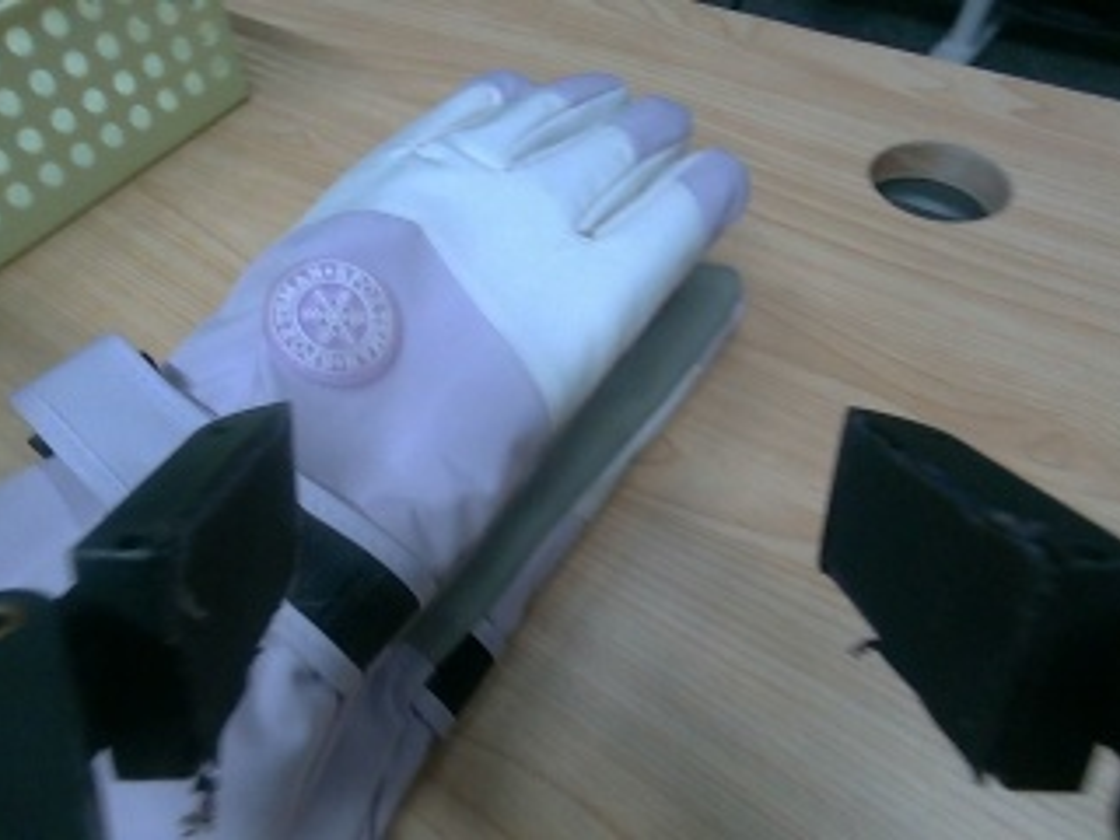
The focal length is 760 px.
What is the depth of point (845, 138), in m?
0.308
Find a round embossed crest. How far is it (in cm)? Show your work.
Position in the image: (334, 320)
Edges: (286, 273), (382, 370)
Size in the image = sqrt((382 - 286)^2 + (370 - 273)^2) = 136 px
Real size ≈ 3.0 cm
Depth = focal length * real size / size in the image = 760 * 3.0 / 136 = 16.8 cm
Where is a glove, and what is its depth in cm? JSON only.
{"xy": [439, 313], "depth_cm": 17.3}
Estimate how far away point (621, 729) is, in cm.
18.0
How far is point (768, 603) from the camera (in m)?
0.195
